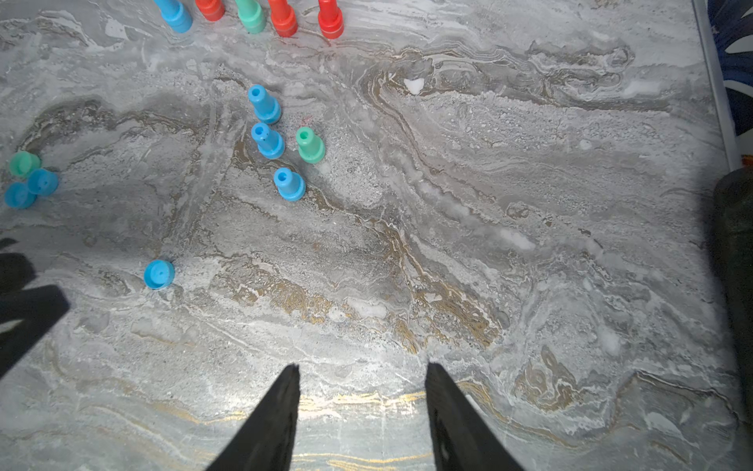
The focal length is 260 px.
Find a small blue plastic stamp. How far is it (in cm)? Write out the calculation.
Position in the image: (291, 185)
Edges: (274, 177), (304, 193)
Size in pixels = sqrt((304 - 274)**2 + (193 - 177)**2) = 34 px
True size ~ 3.2 cm
Depth = focal length * true size / size in pixels = 260 * 3.2 / 34 = 24.5 cm
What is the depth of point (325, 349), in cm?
24.7
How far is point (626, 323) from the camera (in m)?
0.24
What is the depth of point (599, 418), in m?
0.23
